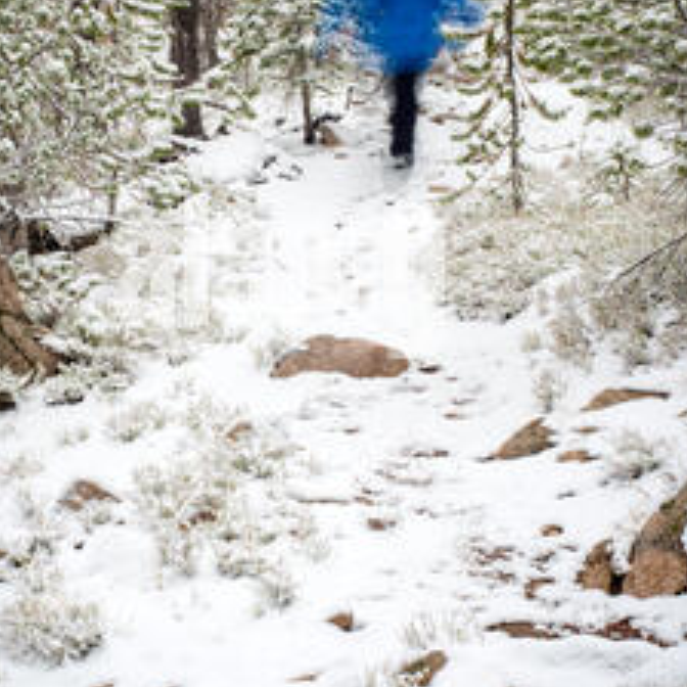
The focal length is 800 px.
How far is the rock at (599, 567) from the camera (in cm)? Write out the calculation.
Edges: (608, 540), (608, 594)
Real size ≈ 27.7 cm
Apparent size = 594 − 540 = 54 px
Distance = focal length × real size ÷ apparent size = 800 × 27.7 ÷ 54 = 410.4 cm
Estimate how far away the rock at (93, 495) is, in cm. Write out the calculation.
Edges: (61, 506), (114, 494)
Real size ≈ 37.1 cm
Apparent size = √((114 − 61)² + (506 − 494)²) = 54 px
Distance = focal length × real size ÷ apparent size = 800 × 37.1 ÷ 54 = 549.6 cm
